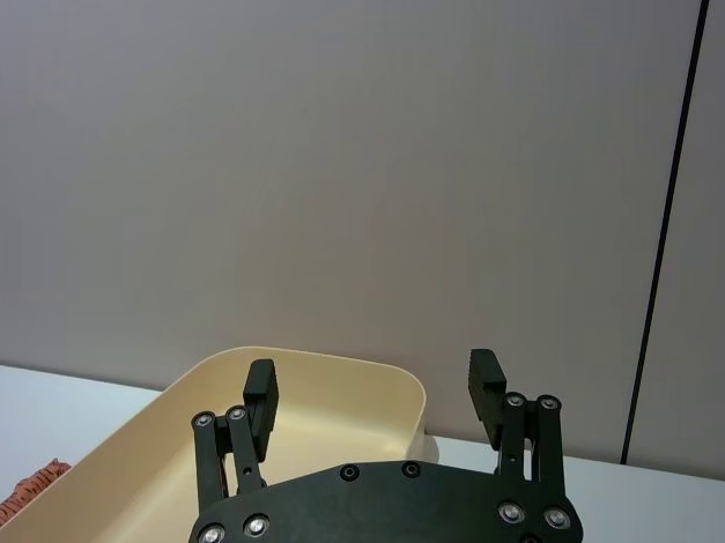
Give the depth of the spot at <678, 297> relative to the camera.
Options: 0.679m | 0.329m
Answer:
0.329m
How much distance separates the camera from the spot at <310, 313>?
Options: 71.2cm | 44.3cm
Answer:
44.3cm
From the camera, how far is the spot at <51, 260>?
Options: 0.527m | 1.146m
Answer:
0.527m
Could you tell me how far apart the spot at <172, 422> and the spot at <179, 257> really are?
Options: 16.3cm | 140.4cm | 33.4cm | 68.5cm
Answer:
16.3cm
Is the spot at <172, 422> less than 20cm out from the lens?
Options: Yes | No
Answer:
No
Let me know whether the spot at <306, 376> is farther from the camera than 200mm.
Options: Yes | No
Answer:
Yes
